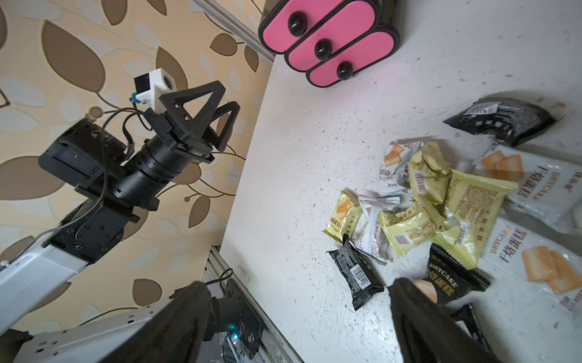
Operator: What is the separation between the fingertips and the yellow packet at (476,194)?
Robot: around 0.212 m
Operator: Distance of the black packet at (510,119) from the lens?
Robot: around 0.196 m
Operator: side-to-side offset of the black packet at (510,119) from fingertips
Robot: 0.206 m right
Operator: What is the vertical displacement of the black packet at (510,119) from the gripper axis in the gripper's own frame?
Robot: 0.048 m up
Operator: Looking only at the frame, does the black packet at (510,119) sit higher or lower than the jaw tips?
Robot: higher
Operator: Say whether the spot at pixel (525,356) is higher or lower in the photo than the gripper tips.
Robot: lower
